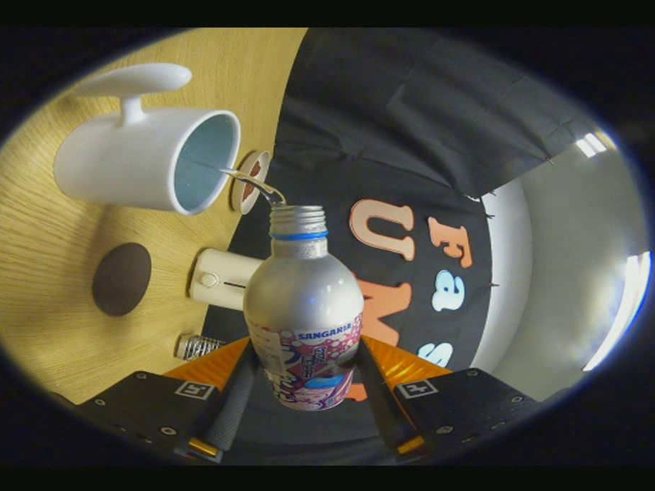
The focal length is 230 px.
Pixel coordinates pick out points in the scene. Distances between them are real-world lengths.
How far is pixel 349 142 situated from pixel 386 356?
3.271ft

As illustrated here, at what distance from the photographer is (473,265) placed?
39.72 inches

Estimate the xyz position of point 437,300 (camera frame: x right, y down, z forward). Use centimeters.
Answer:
(47.6, 26.1, 89.7)

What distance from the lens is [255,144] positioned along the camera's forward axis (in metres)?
0.537

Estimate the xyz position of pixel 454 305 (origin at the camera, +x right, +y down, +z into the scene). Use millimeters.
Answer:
(579, 299, 914)

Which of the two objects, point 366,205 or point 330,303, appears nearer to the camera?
point 330,303

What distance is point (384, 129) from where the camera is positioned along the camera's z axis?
84.8 centimetres

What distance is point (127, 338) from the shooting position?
0.632ft

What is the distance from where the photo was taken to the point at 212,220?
17.48 inches

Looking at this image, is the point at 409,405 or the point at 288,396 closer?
the point at 409,405

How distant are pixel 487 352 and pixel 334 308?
1959mm

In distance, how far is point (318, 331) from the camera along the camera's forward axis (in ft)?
0.327

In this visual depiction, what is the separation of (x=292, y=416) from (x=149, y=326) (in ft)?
2.308

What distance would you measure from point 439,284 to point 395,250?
0.271 m

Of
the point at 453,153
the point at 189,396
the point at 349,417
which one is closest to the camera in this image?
the point at 189,396

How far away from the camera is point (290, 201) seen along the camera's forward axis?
2.854 feet

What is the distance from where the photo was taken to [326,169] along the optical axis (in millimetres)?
937

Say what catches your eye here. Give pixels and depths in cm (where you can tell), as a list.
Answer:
- thin stream (263, 187)
- dark round coaster (122, 279): 17.6 cm
- white cup (136, 158)
- wooden desk (36, 233)
- silver juice bottle (302, 303): 9.9 cm
